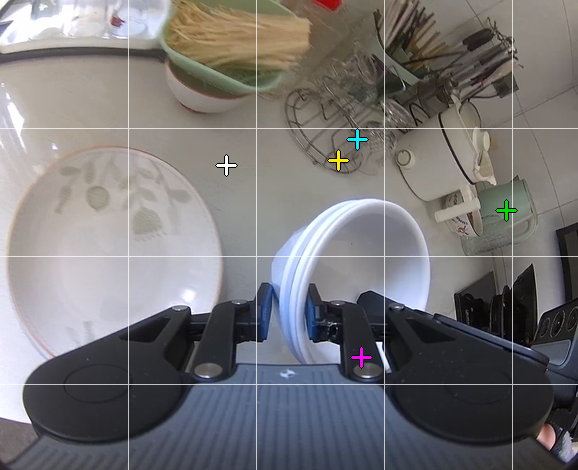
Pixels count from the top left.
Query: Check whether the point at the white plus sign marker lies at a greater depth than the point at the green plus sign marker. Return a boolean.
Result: False
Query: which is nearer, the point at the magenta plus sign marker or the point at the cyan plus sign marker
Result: Between the point at the magenta plus sign marker and the point at the cyan plus sign marker, the one more in the foreground is the point at the magenta plus sign marker.
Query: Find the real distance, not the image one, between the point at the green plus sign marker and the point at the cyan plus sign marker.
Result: Taking depth into account, the point at the green plus sign marker and the point at the cyan plus sign marker are 64.1 centimetres apart.
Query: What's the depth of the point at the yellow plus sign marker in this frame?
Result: From the viewpoint of this photo, the point at the yellow plus sign marker is 43.7 centimetres away.
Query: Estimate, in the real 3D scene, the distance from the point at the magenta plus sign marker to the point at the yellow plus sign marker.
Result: The actual distance between the point at the magenta plus sign marker and the point at the yellow plus sign marker is close to 40.4 centimetres.
